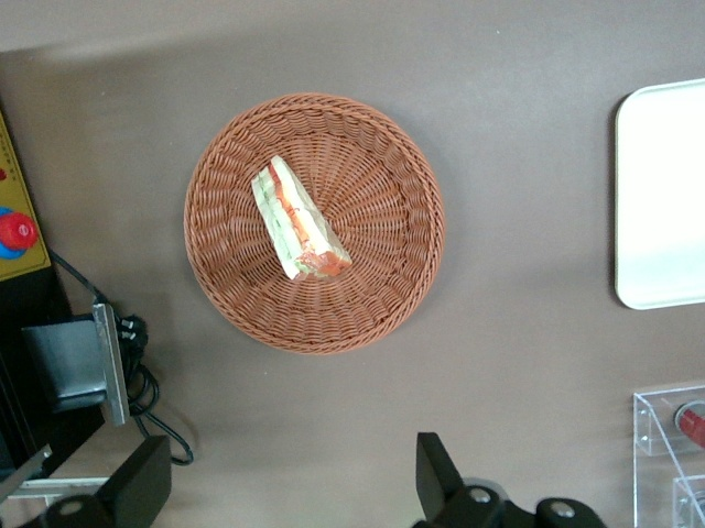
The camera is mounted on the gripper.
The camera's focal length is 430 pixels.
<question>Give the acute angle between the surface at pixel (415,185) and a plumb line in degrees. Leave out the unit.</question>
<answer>25</answer>
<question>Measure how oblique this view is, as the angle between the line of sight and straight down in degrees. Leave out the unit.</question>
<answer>13</answer>
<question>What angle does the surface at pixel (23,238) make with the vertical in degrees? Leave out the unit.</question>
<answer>1</answer>
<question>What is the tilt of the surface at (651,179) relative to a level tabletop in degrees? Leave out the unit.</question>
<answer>0</answer>
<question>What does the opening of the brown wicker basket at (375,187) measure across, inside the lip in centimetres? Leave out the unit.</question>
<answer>27.5</answer>
